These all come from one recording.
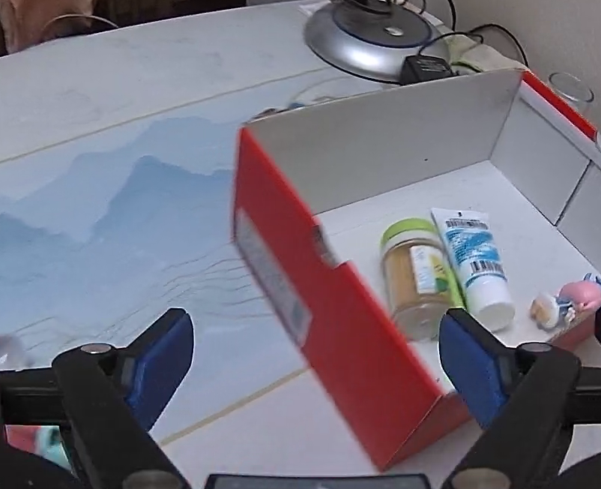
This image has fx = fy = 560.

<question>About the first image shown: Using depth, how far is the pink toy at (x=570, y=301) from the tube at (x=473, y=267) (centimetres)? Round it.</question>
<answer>It comes to 9 cm.</answer>
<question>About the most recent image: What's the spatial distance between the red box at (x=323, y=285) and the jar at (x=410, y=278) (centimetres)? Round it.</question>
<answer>Straight line: 9 cm.</answer>
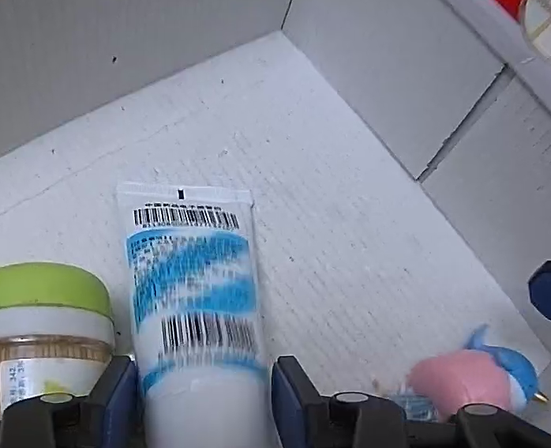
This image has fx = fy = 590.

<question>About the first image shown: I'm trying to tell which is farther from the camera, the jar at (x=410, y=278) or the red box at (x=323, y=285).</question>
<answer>The jar.</answer>
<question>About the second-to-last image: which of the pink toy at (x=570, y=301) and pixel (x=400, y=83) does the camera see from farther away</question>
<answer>Pixel (x=400, y=83), I'd say.</answer>
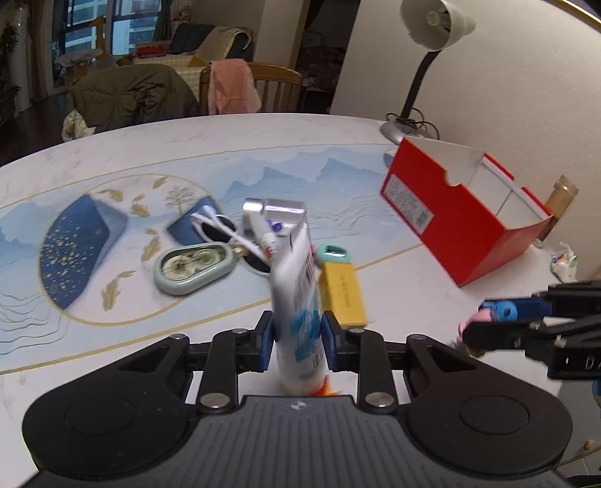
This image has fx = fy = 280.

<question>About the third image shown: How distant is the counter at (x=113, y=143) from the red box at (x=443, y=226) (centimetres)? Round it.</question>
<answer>They're about 57 cm apart.</answer>
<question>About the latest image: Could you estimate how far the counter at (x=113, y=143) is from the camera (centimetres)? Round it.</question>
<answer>Depth: 42 cm.</answer>
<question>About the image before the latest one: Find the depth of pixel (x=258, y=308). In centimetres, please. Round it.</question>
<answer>16 cm, roughly.</answer>
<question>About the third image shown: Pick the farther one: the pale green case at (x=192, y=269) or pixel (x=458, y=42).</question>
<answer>Pixel (x=458, y=42) is more distant.</answer>
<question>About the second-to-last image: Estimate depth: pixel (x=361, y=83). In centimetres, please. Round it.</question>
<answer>I'd estimate 26 cm.</answer>
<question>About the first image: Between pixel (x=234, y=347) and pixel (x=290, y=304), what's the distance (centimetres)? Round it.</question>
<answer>About 5 cm.</answer>
